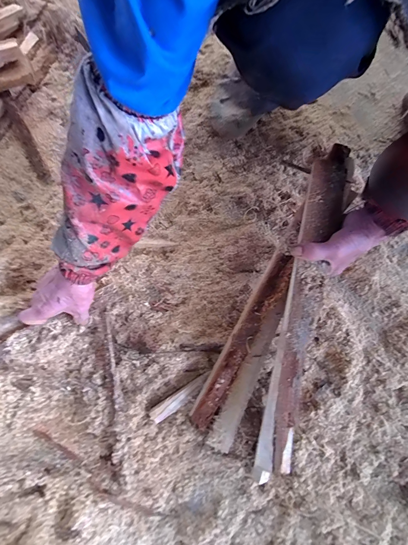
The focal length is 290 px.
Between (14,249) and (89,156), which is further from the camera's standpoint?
(14,249)

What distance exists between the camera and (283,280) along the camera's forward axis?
434 mm

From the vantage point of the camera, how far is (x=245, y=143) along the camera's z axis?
0.58 metres

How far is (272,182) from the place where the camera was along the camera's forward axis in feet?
1.79

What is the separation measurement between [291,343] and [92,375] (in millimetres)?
317

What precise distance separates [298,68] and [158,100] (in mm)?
118

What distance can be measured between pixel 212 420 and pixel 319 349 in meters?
0.21

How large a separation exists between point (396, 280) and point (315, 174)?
0.25 meters

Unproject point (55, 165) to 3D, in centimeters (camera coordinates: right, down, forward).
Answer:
(-28.9, -20.9, 56.0)

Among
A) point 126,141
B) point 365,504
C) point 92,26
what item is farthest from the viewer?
point 365,504

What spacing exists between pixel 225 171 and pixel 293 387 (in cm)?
39.8

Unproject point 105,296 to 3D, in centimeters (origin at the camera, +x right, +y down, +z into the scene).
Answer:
(-16.7, 4.0, 49.0)

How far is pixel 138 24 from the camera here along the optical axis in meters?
0.20

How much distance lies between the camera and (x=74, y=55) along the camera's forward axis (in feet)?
1.94

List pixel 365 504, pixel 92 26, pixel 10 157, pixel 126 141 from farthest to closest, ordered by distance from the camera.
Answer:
pixel 10 157
pixel 365 504
pixel 126 141
pixel 92 26

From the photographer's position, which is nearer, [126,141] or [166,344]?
[126,141]

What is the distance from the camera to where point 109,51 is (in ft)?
0.71

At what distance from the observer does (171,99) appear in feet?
0.86

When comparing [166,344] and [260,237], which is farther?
[260,237]

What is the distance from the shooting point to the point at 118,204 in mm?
327

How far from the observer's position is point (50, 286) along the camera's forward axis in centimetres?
41.3

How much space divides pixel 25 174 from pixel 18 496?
53.5 cm

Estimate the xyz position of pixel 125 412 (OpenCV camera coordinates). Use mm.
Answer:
(-121, 214, 441)
